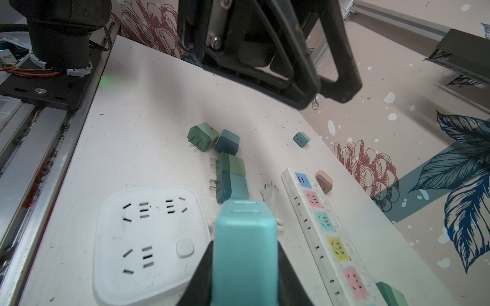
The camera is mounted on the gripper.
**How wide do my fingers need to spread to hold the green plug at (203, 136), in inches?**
around 1.9 in

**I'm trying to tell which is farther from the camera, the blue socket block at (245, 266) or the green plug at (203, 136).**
the green plug

